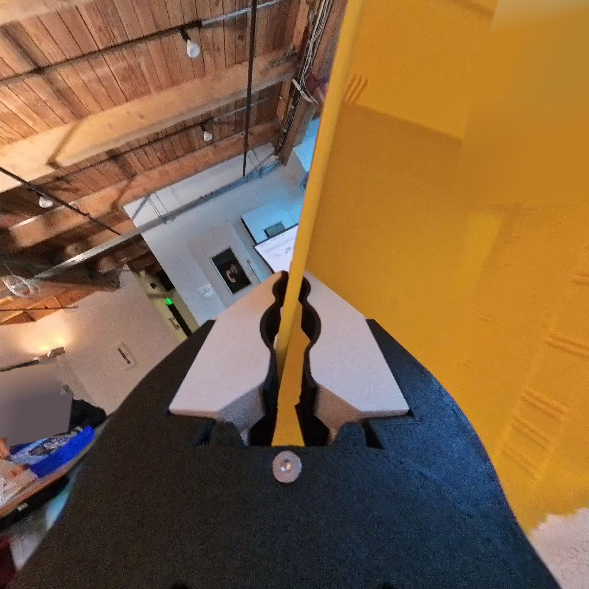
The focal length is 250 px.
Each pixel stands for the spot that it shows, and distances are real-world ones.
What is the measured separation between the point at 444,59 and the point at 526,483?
0.286 m

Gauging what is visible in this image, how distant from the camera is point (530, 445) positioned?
18.0cm

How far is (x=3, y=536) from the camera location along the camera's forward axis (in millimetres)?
2084

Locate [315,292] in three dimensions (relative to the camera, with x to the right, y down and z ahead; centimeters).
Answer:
(0.9, -0.1, 11.1)

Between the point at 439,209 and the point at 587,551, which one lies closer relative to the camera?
the point at 439,209

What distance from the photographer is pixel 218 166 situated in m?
4.609

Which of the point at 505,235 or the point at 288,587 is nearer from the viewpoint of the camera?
the point at 288,587

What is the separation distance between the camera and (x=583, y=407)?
15.9 cm

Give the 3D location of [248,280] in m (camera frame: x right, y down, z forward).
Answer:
(-0.873, -0.256, 4.640)

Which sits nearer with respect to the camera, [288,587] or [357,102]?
[288,587]

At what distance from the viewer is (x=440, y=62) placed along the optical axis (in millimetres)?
144

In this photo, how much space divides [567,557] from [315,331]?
352 mm

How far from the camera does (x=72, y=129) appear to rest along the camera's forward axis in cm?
251.2

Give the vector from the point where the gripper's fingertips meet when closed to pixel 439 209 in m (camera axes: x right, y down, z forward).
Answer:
(0.116, -0.053, 0.043)

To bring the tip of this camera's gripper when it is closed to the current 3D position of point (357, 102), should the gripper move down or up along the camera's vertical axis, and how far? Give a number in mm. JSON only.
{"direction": "up", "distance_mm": 115}

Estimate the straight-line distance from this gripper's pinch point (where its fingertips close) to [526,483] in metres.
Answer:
0.228

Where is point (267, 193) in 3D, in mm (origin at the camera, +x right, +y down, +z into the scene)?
(-539, -2012, 4903)

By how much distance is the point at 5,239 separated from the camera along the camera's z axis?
3.391 meters

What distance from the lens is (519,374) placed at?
0.191m

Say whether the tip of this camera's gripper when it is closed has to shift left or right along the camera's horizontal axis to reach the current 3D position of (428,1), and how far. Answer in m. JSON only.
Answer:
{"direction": "right", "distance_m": 0.066}

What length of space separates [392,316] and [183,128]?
423.4 centimetres

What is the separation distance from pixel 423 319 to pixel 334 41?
3.636 meters

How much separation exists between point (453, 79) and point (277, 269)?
0.561 meters

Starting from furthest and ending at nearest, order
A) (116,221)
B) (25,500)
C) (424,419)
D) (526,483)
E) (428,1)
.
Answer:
(116,221) > (25,500) > (526,483) > (428,1) > (424,419)

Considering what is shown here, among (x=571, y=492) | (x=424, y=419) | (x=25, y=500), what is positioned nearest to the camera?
(x=424, y=419)

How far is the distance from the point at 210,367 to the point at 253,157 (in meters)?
5.483

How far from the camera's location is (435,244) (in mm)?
202
